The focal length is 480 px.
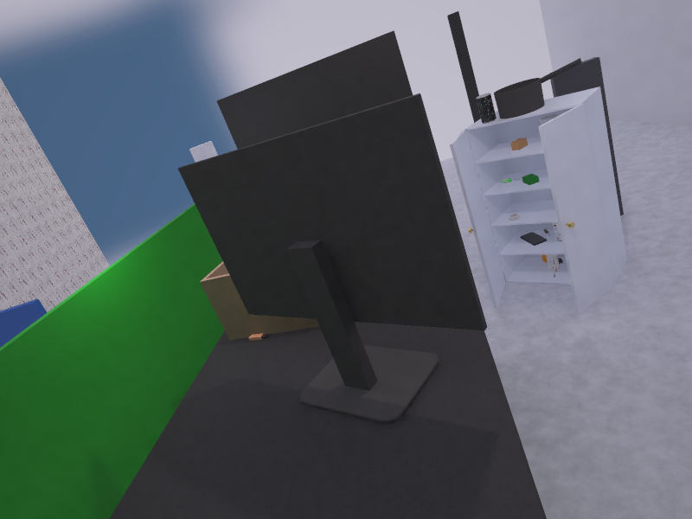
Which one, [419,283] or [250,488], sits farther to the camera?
[250,488]

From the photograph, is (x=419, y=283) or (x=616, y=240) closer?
(x=419, y=283)

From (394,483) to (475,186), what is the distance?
1.85 metres

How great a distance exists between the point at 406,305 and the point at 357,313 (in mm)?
101

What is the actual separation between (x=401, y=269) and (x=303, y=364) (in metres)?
0.40

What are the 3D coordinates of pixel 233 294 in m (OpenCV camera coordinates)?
(-0.265, 0.083, 1.127)

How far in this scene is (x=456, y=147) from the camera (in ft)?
6.84

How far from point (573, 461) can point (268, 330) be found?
1021 mm

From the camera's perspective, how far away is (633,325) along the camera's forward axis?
1.89 m

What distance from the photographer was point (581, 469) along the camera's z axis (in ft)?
4.62

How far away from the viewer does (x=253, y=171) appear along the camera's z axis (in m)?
0.74

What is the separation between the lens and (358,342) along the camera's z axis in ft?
2.56

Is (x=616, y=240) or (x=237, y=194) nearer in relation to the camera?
(x=237, y=194)

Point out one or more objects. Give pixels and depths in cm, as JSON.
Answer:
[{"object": "monitor", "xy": [345, 246], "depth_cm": 70.1}]

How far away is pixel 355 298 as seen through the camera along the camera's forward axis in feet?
2.44

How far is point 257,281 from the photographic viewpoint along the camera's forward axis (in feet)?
2.89

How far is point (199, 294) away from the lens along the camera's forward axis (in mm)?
1622

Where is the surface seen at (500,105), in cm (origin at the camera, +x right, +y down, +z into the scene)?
(68.9, -68.9, 212.8)
